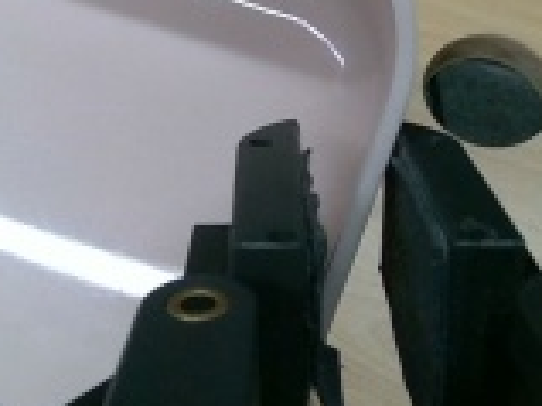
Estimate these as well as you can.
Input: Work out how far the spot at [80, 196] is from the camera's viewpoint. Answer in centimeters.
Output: 17.4
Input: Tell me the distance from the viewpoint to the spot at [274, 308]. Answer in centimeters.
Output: 7.8
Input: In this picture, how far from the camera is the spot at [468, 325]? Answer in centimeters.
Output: 7.7
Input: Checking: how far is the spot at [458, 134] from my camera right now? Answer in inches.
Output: 10.8
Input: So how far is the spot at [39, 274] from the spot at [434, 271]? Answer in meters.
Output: 0.120
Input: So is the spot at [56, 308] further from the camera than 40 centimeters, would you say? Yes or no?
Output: No
